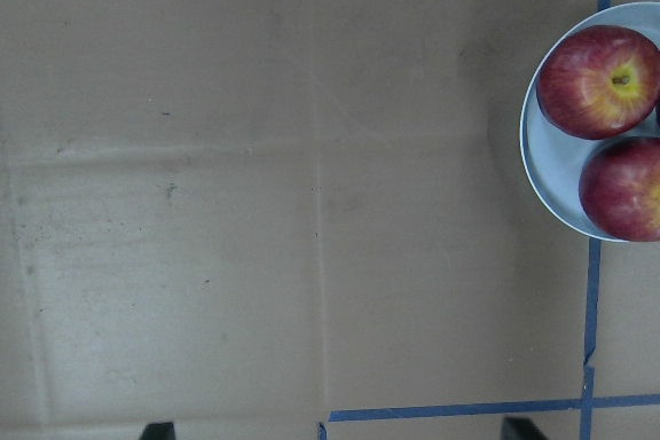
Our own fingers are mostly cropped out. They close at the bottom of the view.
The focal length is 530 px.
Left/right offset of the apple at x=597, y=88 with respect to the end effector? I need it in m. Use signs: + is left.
-0.189
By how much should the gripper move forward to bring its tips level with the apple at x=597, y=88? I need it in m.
0.214
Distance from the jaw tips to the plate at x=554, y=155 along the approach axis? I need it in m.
0.285
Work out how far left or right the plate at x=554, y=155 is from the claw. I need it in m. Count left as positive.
-0.195
